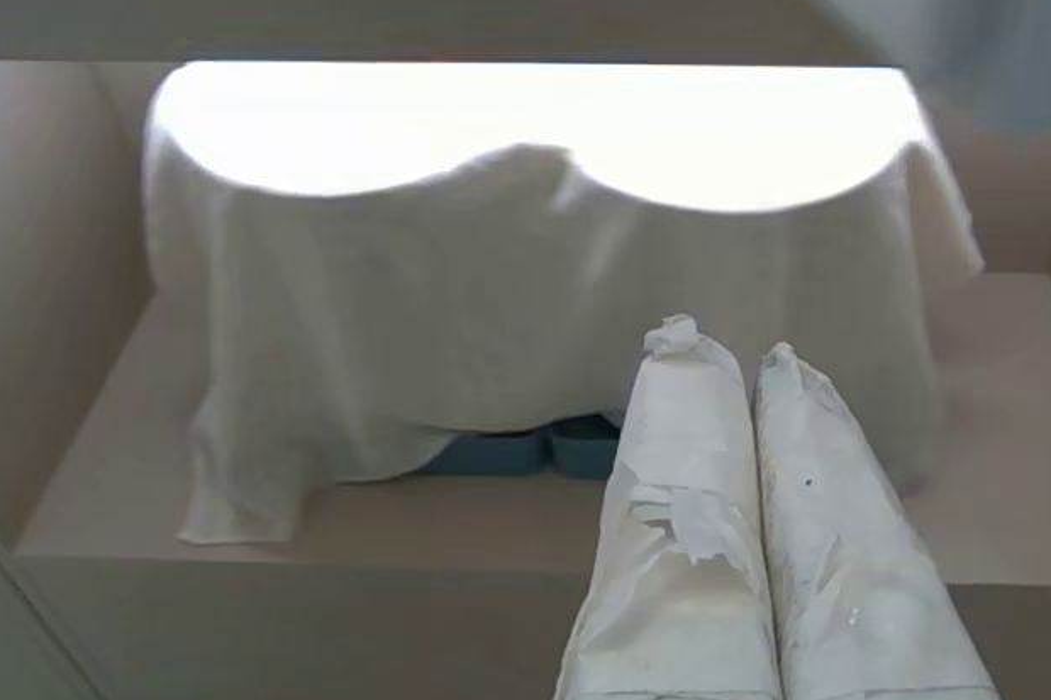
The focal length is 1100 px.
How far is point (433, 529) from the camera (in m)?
0.81
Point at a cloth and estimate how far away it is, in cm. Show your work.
Position in the image: (433, 222)
Endpoints: (199, 305), (968, 237)
Apparent size = sqrt((968 - 199)^2 + (305 - 237)^2) = 772 px
Physical size: about 52.1 cm
Distance from the camera = focal length * physical size / apparent size = 1100 * 52.1 / 772 = 74.2 cm
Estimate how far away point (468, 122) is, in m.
0.69
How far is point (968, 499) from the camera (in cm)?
82.5
